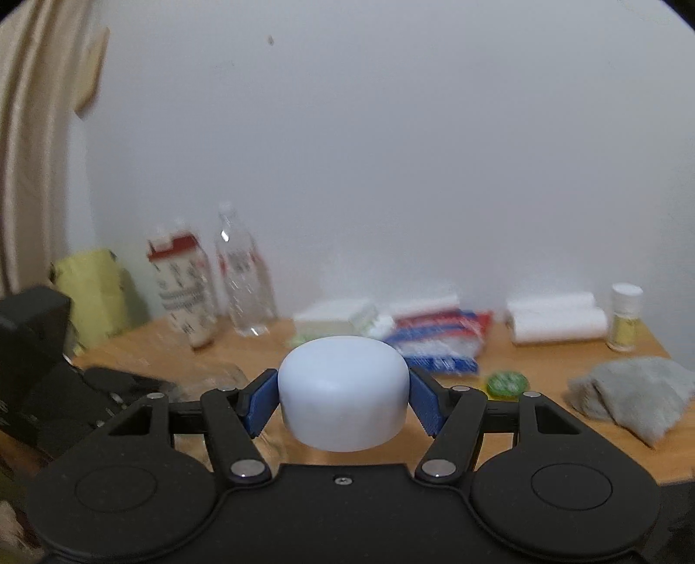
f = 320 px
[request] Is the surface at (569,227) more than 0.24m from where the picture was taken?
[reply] Yes.
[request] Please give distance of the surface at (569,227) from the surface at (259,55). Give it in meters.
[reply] Around 0.568m.
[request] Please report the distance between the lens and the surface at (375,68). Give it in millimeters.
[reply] Around 375mm.
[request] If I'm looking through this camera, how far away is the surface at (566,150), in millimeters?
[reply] Around 305mm.
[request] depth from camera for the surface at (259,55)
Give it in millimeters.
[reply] Around 439mm.
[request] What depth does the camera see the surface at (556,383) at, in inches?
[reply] Around 10.0in.
